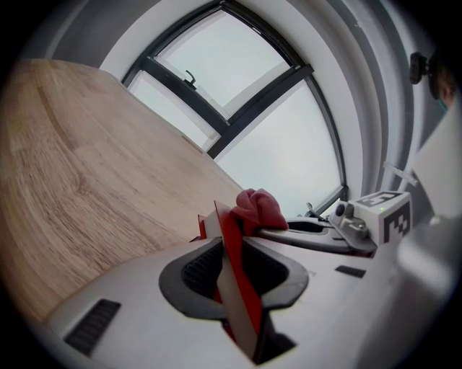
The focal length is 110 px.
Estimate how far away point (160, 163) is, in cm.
19.9
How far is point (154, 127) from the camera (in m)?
0.273
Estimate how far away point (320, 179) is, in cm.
111.2
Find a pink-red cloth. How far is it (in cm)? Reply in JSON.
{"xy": [257, 207], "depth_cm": 12.7}
